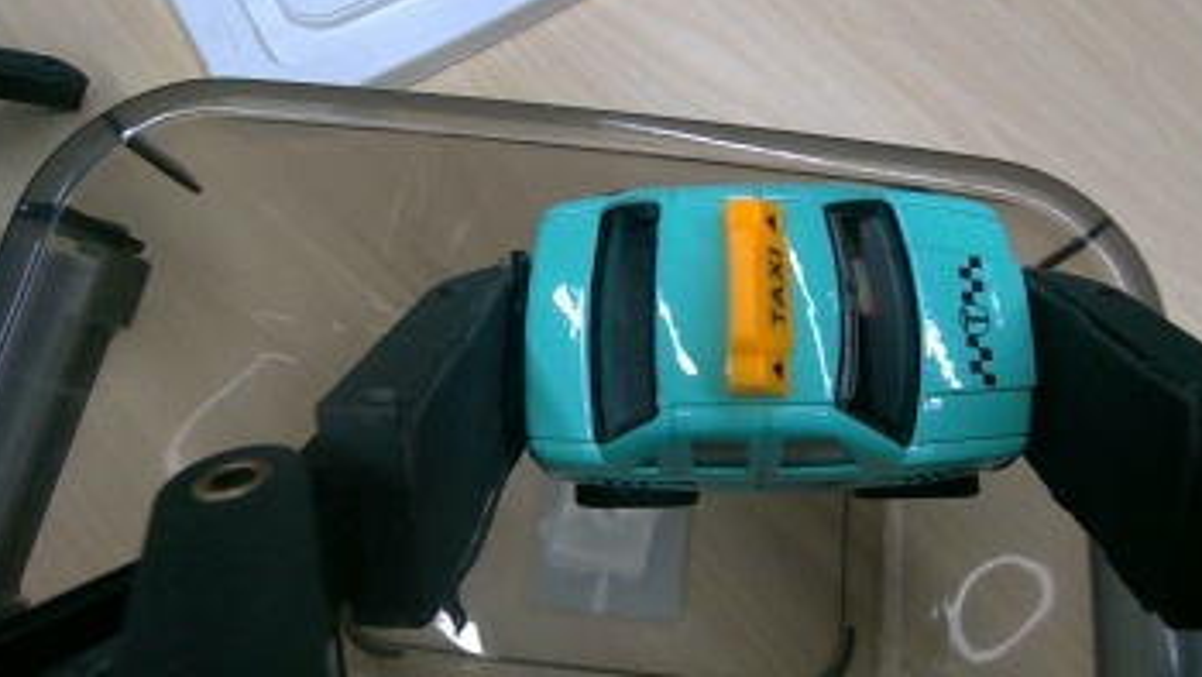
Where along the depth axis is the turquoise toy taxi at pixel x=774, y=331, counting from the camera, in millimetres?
Around 80 millimetres.
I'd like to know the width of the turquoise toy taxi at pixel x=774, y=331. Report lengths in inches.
Around 1.4 inches.
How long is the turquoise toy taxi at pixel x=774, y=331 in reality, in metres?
Around 0.058 metres.
